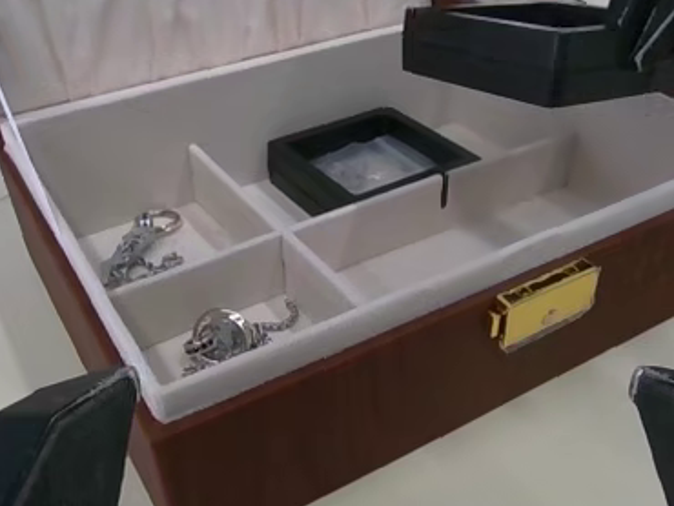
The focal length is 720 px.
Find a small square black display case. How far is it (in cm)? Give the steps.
Pixel: (297, 177)
Edge pixels: (274, 184), (436, 133)
Apparent span = sqrt((436 - 274)^2 + (184 - 133)^2) = 170 px
Actual span: about 7.5 cm
Depth = focal length * actual span / apparent span = 720 * 7.5 / 170 = 31.8 cm
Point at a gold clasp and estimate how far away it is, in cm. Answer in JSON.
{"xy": [549, 303], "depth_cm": 19.9}
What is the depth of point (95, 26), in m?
0.288
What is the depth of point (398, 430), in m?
0.201
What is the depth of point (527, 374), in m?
0.221
